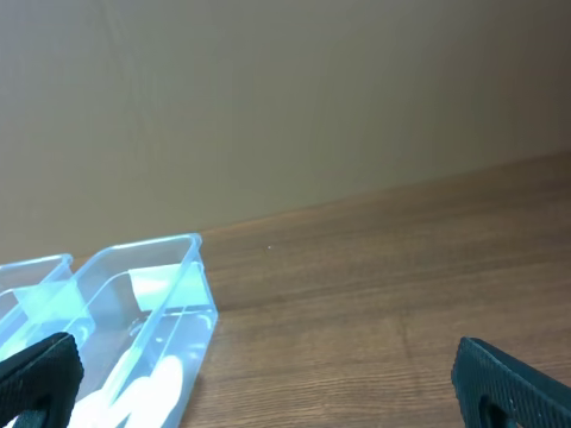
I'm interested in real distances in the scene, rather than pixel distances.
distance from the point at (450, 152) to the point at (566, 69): 18 cm.
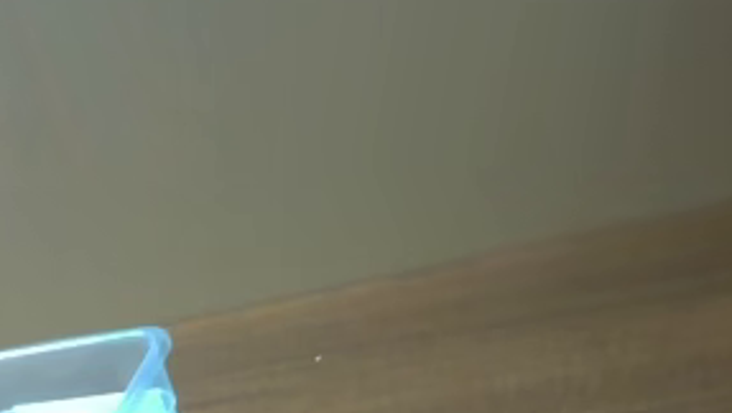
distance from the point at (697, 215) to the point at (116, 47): 43 cm.
